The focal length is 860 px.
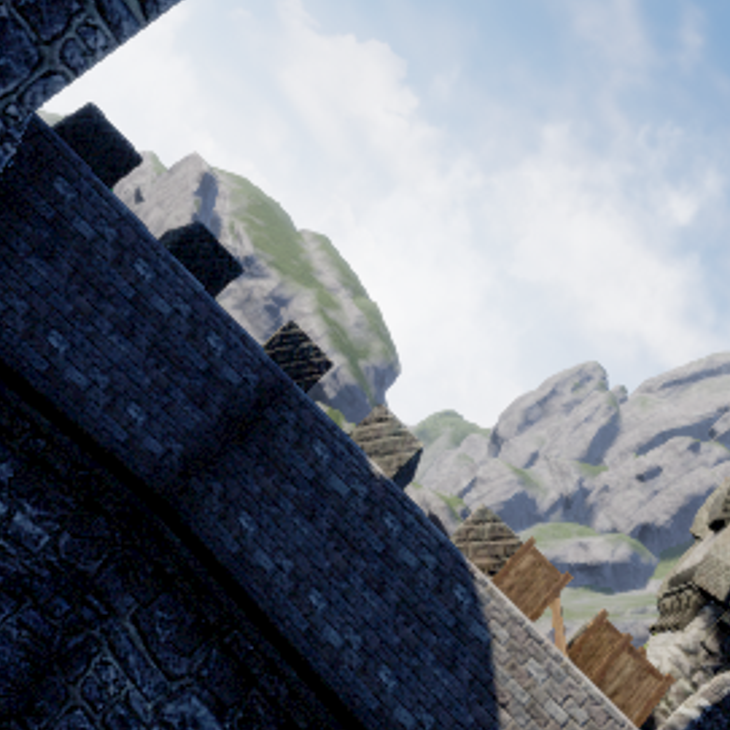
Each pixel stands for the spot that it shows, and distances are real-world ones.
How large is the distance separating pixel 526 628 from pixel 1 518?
7.78 metres

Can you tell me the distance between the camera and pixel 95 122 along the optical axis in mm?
16333

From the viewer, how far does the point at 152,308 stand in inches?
520

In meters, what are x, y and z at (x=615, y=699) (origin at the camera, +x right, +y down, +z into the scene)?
(4.61, 5.92, 15.52)

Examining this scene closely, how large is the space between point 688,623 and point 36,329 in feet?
42.2

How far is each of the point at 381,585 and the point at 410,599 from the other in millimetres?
480

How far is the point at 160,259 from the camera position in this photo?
13059 mm

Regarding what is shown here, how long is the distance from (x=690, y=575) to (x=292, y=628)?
30.9ft

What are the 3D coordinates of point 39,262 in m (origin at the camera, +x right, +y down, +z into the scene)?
(-4.30, -1.48, 12.54)

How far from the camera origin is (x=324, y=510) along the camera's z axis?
1355cm

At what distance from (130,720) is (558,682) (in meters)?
6.22

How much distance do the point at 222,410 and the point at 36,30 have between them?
620 cm

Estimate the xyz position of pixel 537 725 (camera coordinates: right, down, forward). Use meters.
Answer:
(2.48, 4.91, 12.11)

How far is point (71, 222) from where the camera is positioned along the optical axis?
493 inches

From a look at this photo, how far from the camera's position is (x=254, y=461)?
551 inches

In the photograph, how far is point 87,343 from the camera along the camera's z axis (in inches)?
513

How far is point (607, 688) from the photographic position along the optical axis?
15.6 metres
